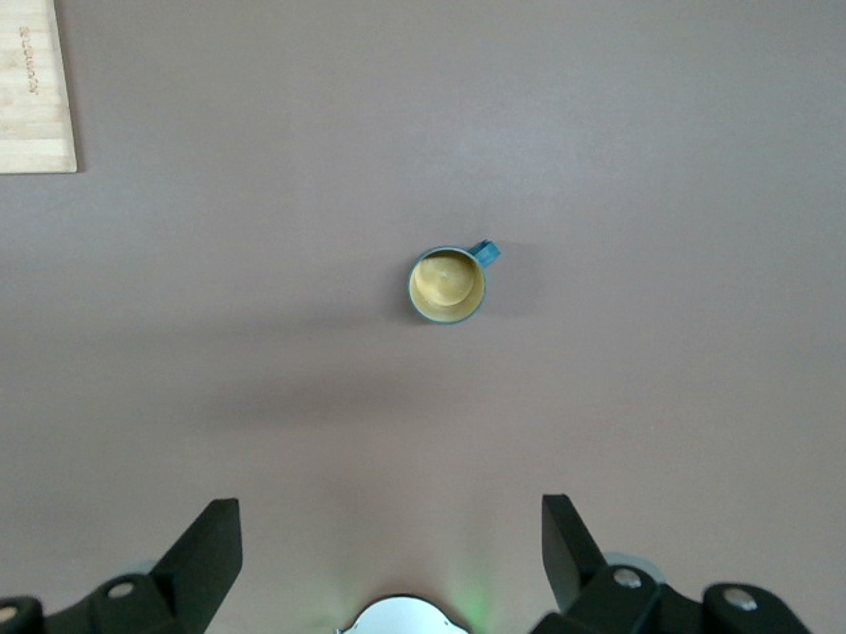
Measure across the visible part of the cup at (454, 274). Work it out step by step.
Real size ~ 8.8 cm
Edges: (450, 247), (461, 321)
Apparent size = sqrt((461 - 450)**2 + (321 - 247)**2) = 75 px
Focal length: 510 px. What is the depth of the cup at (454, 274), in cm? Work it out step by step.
Distance from the camera = focal length * real size / apparent size = 510 * 8.8 / 75 = 59.8 cm
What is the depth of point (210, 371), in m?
0.649
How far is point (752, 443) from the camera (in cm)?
64.8
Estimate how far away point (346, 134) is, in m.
0.591
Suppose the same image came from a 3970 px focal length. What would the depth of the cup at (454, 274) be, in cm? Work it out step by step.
Distance from the camera = focal length * real size / apparent size = 3970 * 8.8 / 75 = 465.8 cm
